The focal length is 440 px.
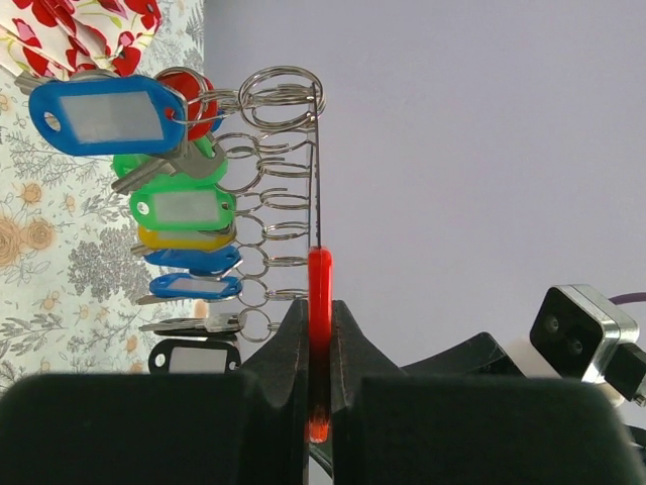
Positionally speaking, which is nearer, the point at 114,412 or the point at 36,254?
the point at 114,412

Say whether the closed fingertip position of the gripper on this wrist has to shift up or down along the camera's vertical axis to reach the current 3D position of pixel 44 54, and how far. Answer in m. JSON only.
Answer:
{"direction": "up", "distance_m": 0.198}

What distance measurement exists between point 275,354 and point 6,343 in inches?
15.61

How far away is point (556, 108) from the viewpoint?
2.205 feet

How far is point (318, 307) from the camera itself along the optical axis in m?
0.109

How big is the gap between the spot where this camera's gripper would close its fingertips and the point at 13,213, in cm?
37.0

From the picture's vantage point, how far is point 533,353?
0.820 ft

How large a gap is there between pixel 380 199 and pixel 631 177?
38.4 cm

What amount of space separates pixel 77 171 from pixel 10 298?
14.9 cm

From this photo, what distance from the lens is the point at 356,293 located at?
2.480ft

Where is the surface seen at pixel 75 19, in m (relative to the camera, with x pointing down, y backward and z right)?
(-0.219, -0.428, -0.244)

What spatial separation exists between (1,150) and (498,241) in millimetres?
652

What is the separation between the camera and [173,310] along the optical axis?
63.1cm

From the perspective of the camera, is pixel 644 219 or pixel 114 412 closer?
pixel 114 412

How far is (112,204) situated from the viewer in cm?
51.5

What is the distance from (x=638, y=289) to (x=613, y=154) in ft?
0.690

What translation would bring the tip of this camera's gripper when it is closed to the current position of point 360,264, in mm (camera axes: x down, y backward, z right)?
(17, -604, 66)

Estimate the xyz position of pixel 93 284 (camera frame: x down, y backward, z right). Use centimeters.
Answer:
(4.6, -48.0, -25.4)

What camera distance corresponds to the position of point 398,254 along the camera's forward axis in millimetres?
737

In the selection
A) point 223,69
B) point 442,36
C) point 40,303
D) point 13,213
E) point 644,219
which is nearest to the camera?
point 13,213

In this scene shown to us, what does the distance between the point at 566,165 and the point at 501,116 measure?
127 mm

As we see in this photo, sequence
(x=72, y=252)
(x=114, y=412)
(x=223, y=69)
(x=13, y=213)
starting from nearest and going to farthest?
(x=114, y=412), (x=13, y=213), (x=72, y=252), (x=223, y=69)

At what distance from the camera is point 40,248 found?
0.416 m

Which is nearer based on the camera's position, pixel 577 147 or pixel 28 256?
pixel 28 256

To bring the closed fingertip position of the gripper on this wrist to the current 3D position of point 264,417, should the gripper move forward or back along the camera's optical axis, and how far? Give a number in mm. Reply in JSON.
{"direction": "back", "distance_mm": 105}

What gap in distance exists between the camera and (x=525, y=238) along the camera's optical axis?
68.7 centimetres

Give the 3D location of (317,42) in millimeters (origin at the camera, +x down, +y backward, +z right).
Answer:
(-351, -766, -10)
